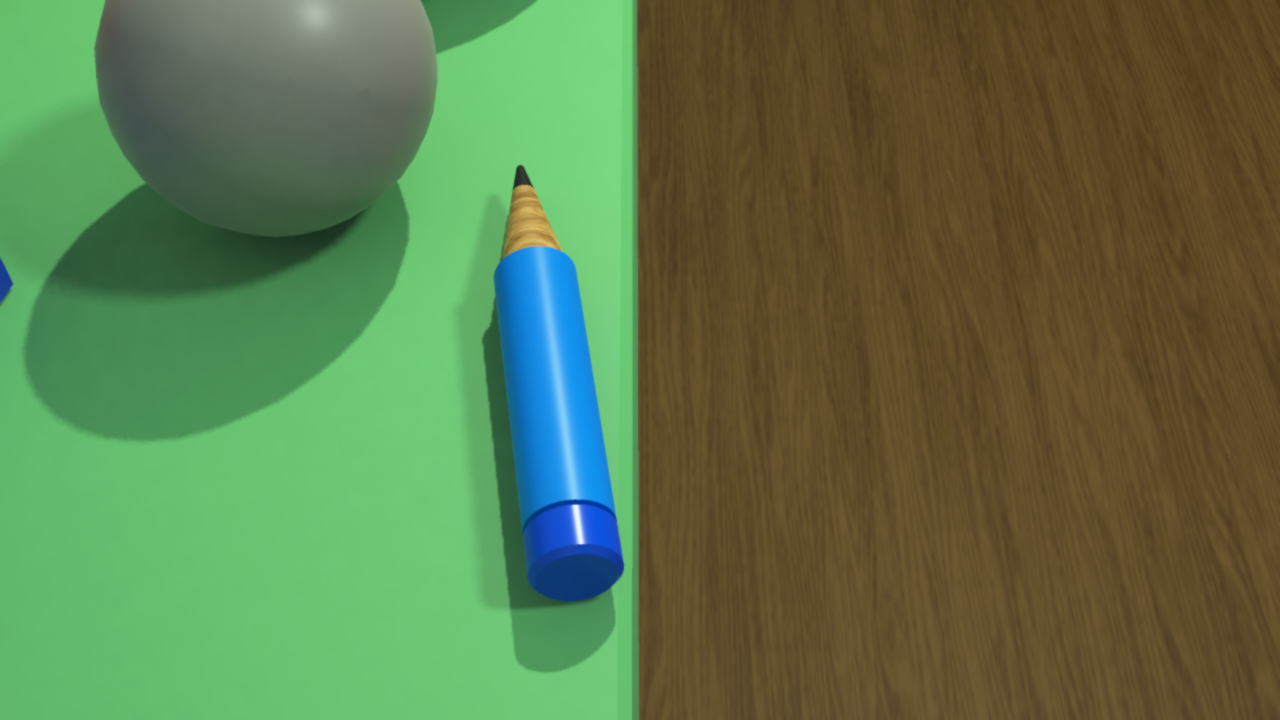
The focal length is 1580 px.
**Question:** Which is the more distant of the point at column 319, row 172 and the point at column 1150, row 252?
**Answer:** point at column 1150, row 252

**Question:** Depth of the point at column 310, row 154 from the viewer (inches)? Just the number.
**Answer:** 9.8

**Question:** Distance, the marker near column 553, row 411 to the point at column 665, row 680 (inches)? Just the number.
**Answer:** 27.9

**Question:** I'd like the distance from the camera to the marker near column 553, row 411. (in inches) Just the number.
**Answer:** 9.3

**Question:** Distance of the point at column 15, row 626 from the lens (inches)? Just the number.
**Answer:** 9.1

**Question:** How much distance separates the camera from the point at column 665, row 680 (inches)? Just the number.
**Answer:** 36.3

